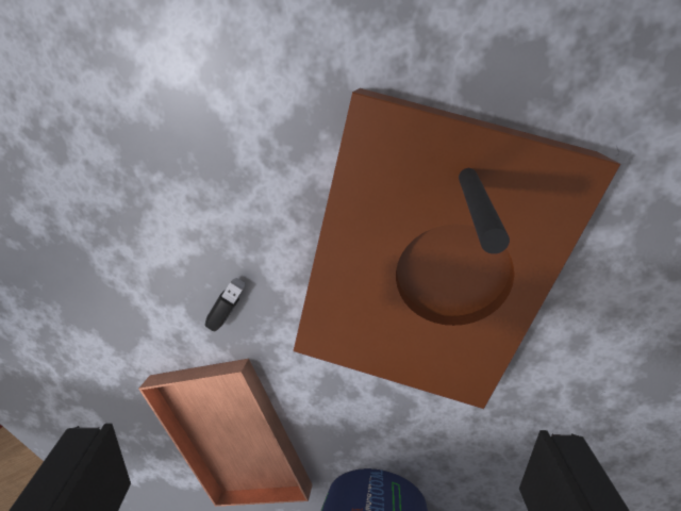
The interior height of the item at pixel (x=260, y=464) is 12 millimeters.
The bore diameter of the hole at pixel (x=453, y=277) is 54 millimeters.
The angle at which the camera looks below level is 63 degrees.
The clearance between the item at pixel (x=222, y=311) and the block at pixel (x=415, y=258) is 38 millimeters.
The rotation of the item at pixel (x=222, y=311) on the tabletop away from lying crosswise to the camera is 57 degrees.
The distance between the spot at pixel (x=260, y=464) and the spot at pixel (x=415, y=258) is 214 millimeters.
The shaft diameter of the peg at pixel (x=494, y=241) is 7 millimeters.
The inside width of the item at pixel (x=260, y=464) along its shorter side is 77 millimeters.
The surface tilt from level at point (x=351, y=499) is 82 degrees.
